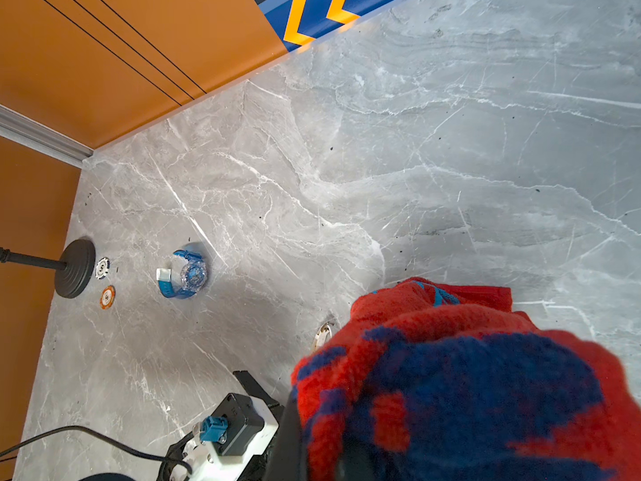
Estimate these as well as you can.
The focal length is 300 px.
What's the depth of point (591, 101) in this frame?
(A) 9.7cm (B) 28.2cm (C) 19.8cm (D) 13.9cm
(B)
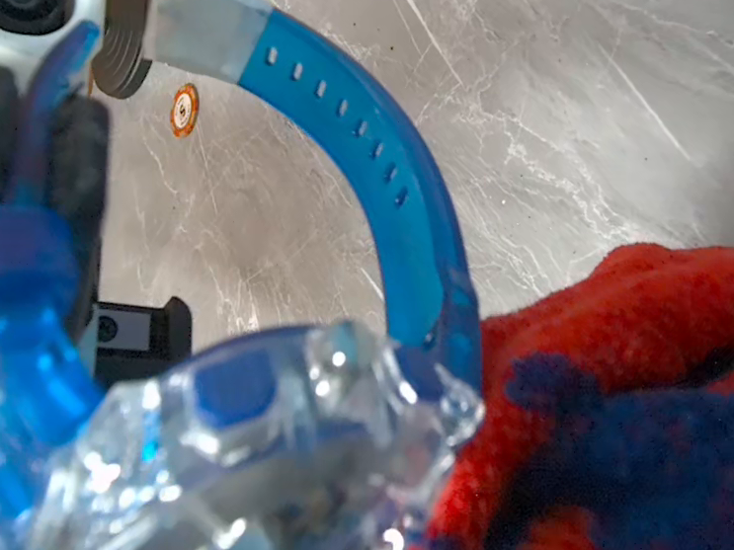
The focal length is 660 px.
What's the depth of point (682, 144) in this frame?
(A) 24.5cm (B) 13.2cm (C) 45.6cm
(A)
